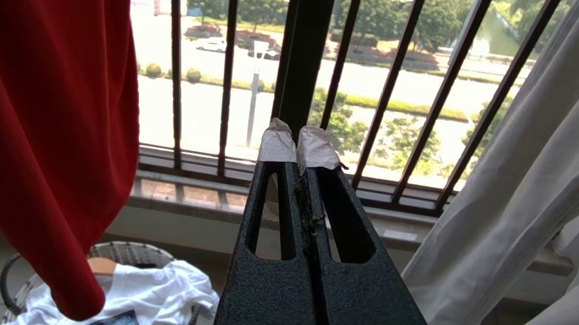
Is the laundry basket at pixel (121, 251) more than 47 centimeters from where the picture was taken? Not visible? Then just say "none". yes
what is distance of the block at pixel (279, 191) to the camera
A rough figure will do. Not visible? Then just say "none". none
